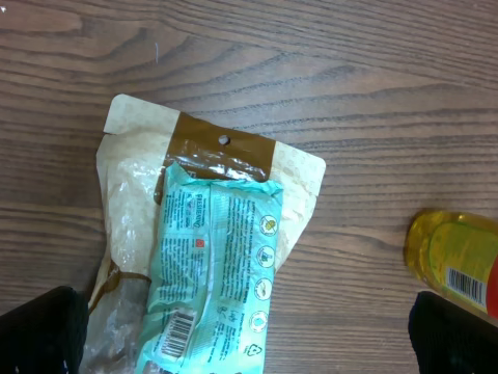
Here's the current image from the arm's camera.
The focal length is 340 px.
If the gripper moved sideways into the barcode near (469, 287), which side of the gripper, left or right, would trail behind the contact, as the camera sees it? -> Left
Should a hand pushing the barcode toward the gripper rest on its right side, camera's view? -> Yes
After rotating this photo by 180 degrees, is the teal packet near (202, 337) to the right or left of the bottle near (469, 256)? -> Right
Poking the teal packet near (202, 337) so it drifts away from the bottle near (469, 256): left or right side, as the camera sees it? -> Right
